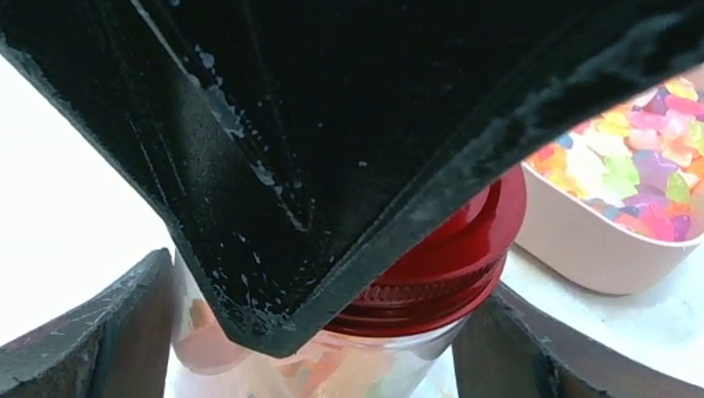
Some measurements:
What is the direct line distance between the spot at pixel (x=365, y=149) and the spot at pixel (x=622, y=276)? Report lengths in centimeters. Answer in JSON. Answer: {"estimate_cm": 22.5}
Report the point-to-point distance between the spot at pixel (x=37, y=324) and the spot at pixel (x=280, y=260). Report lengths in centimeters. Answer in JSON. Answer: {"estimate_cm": 14.5}
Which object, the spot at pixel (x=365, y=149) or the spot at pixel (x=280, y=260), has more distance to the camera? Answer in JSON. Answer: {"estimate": "spot at pixel (x=280, y=260)"}
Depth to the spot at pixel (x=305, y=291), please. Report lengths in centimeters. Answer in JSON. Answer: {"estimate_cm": 7.8}
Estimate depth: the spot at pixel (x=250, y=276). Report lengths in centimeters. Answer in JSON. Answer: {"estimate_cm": 8.3}
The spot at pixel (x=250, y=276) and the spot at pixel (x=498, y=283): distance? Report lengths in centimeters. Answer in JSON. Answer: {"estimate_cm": 5.0}
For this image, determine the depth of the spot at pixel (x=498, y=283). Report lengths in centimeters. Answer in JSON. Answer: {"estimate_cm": 11.2}
